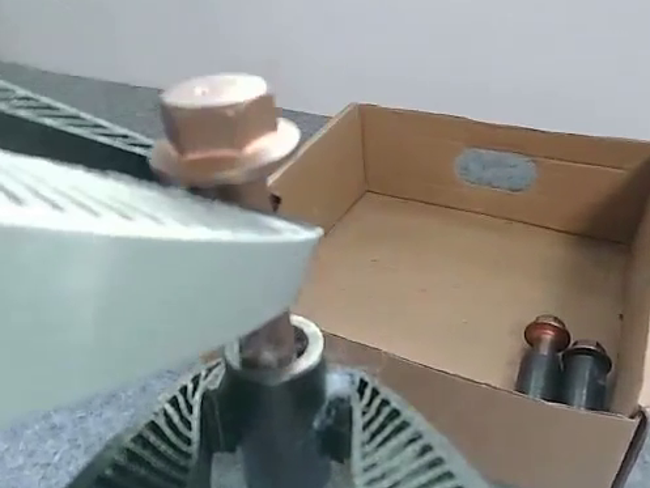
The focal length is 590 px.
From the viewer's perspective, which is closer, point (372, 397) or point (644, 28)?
point (372, 397)

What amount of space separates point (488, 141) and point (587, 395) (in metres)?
0.17

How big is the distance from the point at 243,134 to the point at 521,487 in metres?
0.20

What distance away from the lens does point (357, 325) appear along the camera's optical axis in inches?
12.37

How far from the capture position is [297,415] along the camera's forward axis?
0.11 meters

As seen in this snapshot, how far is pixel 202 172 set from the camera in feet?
0.26

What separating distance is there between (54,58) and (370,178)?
456 mm

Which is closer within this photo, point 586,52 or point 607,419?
point 607,419

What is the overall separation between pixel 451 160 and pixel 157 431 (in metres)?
0.31

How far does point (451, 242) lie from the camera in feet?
1.21

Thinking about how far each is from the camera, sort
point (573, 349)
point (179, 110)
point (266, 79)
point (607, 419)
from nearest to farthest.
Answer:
point (179, 110), point (607, 419), point (573, 349), point (266, 79)

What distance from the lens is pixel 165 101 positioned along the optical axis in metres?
0.08

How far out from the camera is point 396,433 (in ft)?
0.33

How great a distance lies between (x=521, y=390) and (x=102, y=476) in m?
0.21

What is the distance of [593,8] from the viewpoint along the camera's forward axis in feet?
1.27

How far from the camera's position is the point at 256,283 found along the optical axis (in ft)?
0.27

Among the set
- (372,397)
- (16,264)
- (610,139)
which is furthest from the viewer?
(610,139)

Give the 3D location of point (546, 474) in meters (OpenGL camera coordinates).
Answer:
(0.081, -0.084, -0.215)

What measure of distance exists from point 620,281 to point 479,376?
0.11m

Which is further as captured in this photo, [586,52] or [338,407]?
[586,52]

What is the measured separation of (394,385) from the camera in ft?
0.73

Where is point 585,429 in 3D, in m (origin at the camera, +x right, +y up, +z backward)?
(0.085, -0.061, -0.193)

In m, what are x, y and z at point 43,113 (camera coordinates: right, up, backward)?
(-0.046, 0.021, -0.099)
